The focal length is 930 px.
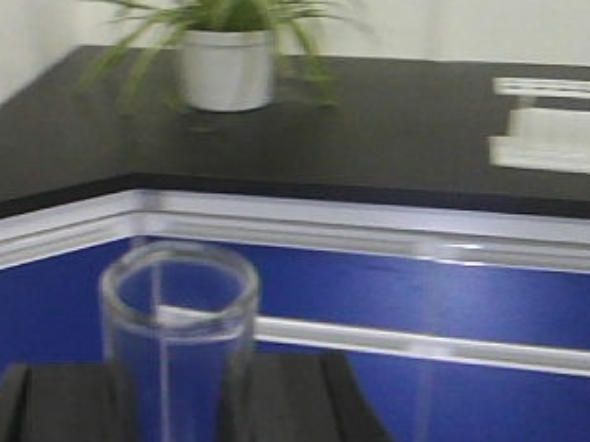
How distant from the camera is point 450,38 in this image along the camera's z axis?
1.842 m

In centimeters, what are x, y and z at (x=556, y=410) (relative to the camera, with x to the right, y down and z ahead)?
(34.0, 24.9, 130.5)

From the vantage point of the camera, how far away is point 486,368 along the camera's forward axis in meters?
1.290

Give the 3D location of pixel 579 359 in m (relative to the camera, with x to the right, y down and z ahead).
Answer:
(0.360, 0.177, 1.273)

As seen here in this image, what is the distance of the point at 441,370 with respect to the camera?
4.257 feet

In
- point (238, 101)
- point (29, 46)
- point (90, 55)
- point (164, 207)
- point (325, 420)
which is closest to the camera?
point (325, 420)

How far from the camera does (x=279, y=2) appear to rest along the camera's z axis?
4.789 ft

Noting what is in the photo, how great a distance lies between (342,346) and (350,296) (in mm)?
73

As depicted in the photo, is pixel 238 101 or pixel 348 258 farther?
pixel 238 101

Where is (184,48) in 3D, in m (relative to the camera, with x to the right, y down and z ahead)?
(-0.169, -0.268, 1.431)

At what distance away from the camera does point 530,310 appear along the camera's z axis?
125.4 centimetres

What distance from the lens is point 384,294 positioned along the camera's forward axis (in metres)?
1.263

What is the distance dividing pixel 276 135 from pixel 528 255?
0.384m

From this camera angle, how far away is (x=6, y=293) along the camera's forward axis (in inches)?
45.40

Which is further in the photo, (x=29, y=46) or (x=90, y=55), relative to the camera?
(x=90, y=55)

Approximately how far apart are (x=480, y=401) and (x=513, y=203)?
0.966ft

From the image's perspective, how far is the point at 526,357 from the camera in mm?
1279

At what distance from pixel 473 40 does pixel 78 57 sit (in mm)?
755

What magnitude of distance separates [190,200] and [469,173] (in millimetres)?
359

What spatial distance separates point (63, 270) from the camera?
119.9 centimetres

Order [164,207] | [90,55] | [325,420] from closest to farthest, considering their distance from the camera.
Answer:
[325,420] → [164,207] → [90,55]

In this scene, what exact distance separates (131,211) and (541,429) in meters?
0.619

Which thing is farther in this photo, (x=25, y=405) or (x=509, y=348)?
(x=509, y=348)
